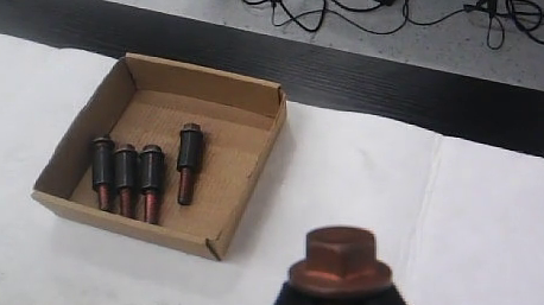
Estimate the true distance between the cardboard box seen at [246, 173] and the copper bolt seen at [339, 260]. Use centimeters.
40 cm

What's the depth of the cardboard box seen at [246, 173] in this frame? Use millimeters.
502 mm

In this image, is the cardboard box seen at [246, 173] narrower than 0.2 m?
yes

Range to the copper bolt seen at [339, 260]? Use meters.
0.11 m

